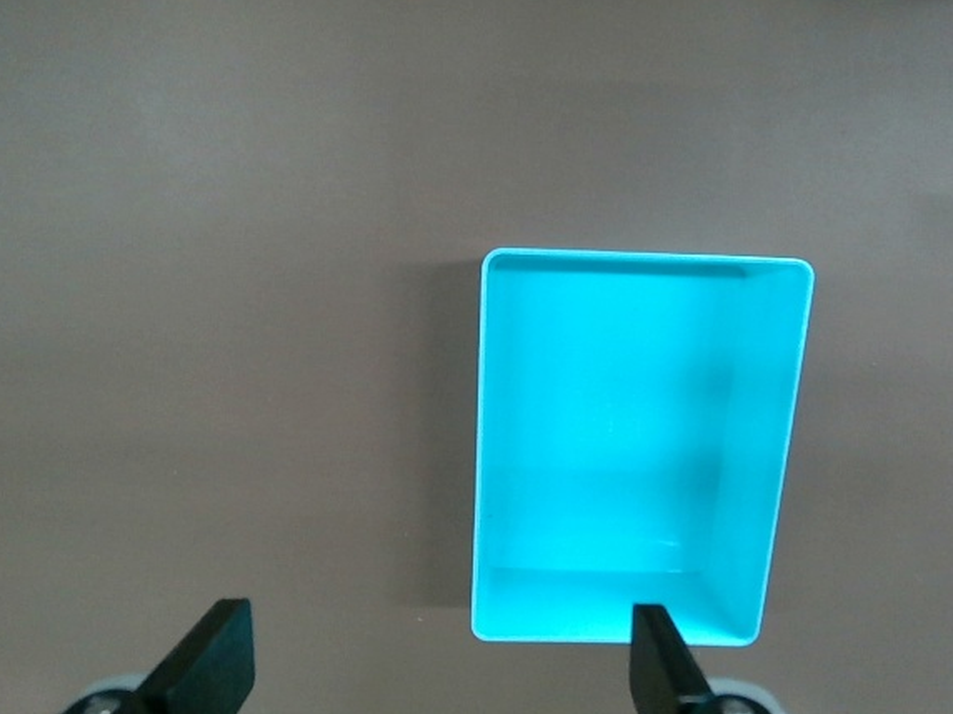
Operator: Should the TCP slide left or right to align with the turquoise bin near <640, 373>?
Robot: right
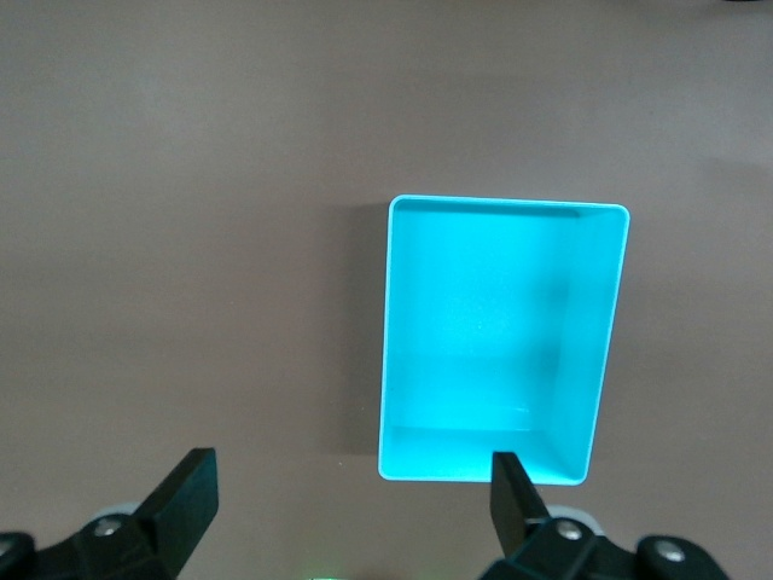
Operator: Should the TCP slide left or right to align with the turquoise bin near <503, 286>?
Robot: right
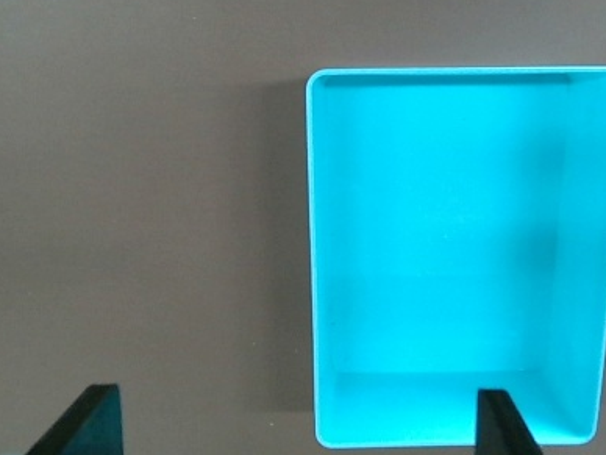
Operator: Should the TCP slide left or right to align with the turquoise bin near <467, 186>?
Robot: right
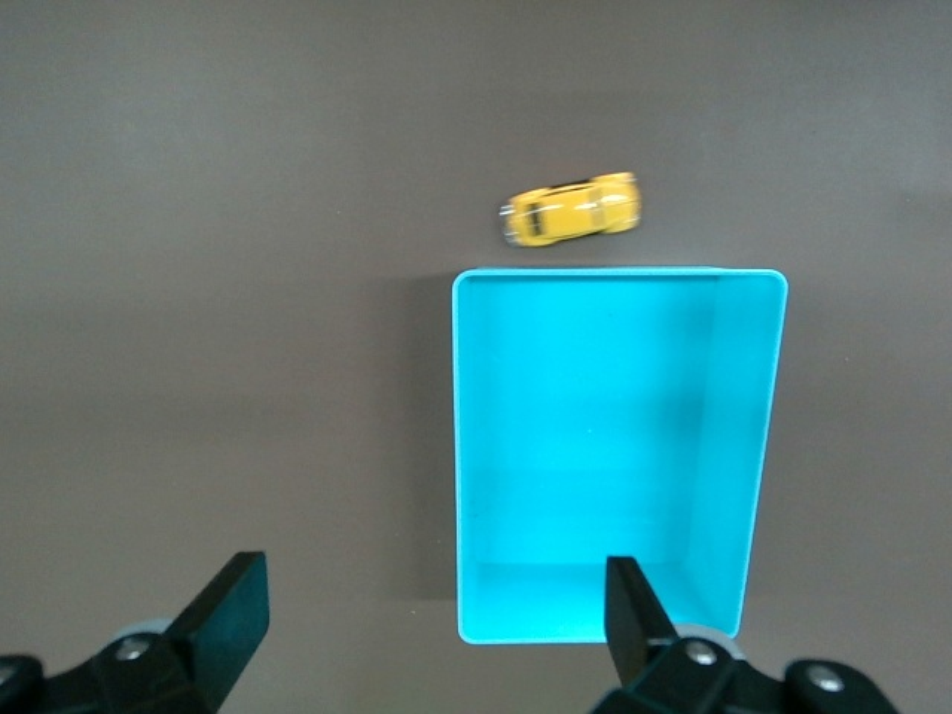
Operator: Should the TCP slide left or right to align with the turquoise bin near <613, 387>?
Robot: right
